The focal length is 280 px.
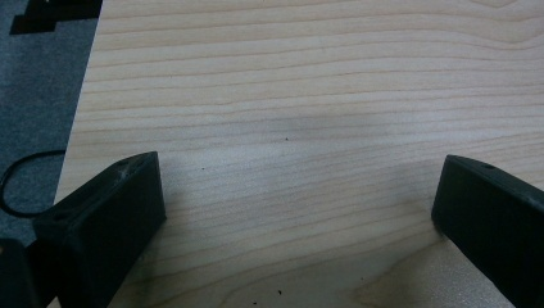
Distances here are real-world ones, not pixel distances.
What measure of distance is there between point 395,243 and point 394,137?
0.133 ft

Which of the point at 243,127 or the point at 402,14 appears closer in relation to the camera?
the point at 243,127

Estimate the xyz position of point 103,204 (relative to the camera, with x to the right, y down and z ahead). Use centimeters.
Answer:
(-3.6, 1.1, 6.0)

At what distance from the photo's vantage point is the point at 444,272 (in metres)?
0.089

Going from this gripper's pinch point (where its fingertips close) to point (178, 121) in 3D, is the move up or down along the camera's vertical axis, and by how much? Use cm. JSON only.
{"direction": "up", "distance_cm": 2.1}

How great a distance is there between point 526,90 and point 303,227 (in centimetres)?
11.5

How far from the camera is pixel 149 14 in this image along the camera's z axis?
140 millimetres

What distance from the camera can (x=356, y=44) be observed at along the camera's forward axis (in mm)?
131

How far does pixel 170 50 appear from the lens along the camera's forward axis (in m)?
0.129

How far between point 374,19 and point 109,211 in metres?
0.140

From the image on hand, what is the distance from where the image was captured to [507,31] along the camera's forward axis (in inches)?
5.29

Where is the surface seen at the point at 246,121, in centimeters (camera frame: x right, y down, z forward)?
(-1.0, -1.3, 11.3)

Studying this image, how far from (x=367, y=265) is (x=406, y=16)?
12.2cm

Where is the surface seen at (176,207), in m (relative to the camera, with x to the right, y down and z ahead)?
(-0.034, 0.019, 0.098)

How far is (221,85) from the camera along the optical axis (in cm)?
12.1

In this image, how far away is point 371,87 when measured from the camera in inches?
4.73

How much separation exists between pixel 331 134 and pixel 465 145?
0.052 meters

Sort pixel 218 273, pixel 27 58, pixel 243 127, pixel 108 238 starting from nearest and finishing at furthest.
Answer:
pixel 108 238 → pixel 218 273 → pixel 243 127 → pixel 27 58

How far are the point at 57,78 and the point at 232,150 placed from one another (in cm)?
104.0

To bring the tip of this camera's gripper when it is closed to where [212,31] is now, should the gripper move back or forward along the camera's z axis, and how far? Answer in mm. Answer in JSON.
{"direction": "forward", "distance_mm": 21}

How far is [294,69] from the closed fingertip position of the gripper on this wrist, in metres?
0.046

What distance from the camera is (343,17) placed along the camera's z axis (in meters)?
0.139

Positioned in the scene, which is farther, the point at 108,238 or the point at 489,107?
the point at 489,107

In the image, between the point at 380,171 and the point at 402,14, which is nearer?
the point at 380,171

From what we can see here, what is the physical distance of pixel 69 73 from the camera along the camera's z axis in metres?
0.880

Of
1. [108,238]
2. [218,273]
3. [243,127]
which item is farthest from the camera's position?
[243,127]

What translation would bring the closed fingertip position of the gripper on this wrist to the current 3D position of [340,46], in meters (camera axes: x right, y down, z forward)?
(0.023, -0.058, 0.017)
